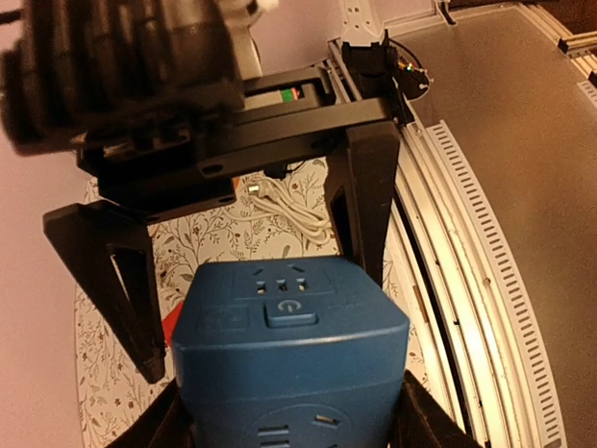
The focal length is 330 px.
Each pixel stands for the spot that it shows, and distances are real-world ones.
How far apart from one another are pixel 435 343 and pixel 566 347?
0.657 feet

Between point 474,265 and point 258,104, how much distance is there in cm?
42.3

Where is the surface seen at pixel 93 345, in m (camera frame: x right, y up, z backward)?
(-0.442, -0.265, -0.582)

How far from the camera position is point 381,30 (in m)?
0.43

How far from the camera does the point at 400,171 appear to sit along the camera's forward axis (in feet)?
1.70

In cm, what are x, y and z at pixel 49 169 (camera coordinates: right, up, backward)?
(-64.7, 14.0, -67.6)

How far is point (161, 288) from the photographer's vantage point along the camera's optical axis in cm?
57.8

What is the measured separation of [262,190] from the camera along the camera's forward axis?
1.924 feet

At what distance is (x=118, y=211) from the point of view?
0.425 feet

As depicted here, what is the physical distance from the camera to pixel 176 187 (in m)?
0.14

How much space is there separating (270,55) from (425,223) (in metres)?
0.52

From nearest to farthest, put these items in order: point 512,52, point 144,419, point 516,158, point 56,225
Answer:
point 144,419
point 56,225
point 516,158
point 512,52

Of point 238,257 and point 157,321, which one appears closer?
point 157,321

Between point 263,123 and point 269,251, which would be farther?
point 269,251

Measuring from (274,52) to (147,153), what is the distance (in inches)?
27.00

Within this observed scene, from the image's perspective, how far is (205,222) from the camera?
0.60 m

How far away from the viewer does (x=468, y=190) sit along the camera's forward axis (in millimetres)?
462
